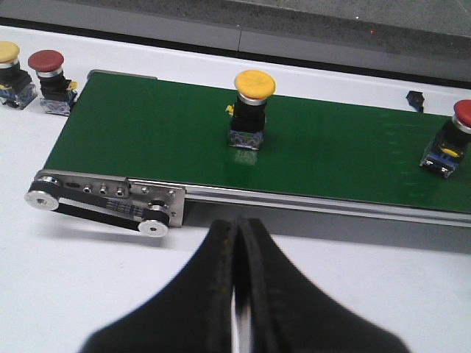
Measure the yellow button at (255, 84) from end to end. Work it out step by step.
Real span ≈ 3.6 cm
Edges: (235, 84), (274, 84)
Span in pixels = 274 − 235 = 39 px
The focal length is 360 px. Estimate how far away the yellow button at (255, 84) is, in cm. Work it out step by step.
Depth = focal length × real span ÷ span in pixels = 360 × 3.6 ÷ 39 = 33.2 cm
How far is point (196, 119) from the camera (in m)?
0.390
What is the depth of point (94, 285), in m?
0.328
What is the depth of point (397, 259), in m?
0.389
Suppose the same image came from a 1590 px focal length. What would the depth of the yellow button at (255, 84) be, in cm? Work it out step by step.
Depth = focal length × real span ÷ span in pixels = 1590 × 3.6 ÷ 39 = 146.8 cm
